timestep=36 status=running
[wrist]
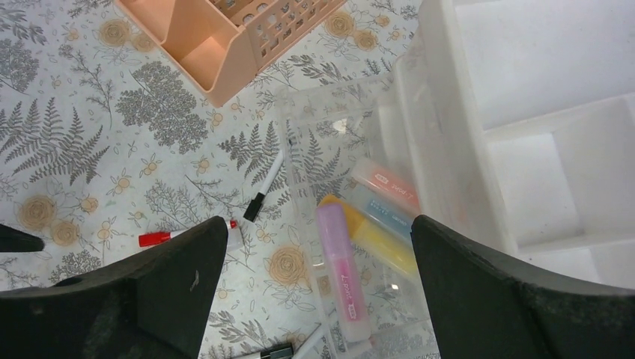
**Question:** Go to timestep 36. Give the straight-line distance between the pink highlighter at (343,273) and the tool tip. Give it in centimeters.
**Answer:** 13.3

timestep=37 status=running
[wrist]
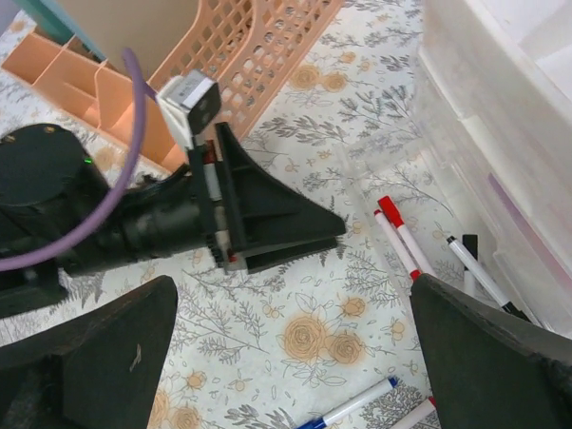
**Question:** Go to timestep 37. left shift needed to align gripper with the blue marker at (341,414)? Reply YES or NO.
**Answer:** NO

